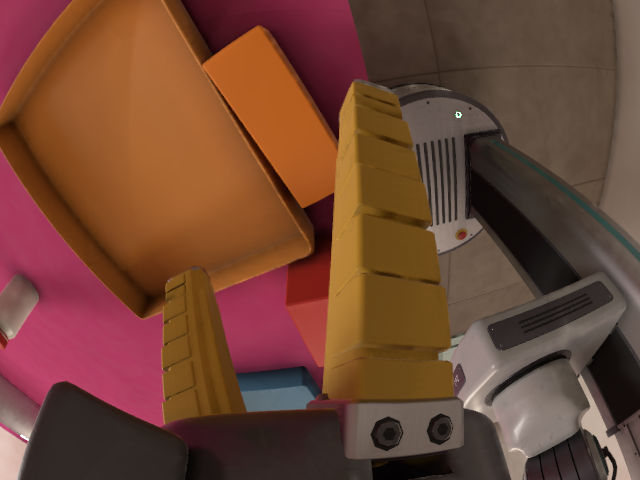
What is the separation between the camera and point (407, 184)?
6.1cm

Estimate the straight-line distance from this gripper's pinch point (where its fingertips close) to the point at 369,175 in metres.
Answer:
0.084

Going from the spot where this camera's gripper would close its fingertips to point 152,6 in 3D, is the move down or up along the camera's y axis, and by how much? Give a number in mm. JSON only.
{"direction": "up", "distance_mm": 201}

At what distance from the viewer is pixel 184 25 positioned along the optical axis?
0.161m

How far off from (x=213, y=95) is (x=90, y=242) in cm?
24.4

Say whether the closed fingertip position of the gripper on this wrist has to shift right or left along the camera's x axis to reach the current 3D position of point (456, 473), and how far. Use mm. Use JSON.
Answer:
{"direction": "right", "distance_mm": 22}

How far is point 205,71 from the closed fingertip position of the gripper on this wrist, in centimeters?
15.2

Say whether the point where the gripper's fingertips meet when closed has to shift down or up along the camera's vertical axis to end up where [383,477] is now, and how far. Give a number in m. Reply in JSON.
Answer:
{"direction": "down", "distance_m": 0.045}

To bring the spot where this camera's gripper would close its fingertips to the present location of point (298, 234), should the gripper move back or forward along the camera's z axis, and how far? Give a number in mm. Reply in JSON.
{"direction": "forward", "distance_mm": 164}

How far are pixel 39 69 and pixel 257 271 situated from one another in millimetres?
330

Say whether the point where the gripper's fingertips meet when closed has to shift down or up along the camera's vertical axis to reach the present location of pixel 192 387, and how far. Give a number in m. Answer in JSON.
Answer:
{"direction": "down", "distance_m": 0.045}

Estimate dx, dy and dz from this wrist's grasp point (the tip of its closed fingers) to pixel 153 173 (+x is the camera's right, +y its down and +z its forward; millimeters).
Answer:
(-164, -70, 116)

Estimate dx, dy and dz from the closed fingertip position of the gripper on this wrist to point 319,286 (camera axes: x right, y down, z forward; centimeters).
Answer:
(0.2, 3.7, 11.0)

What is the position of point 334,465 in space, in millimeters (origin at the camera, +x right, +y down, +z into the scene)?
(2, 28, 30)

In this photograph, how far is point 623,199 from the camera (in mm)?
944

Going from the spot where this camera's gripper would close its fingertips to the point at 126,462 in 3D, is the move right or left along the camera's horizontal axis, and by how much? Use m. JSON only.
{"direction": "left", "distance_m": 0.022}

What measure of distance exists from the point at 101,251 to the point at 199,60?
274mm

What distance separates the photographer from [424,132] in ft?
2.382

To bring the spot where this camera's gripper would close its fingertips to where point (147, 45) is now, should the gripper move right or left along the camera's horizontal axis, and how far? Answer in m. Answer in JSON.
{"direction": "left", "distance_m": 0.147}

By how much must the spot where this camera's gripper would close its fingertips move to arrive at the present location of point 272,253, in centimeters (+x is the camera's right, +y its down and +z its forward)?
(-4.7, 1.1, 16.3)
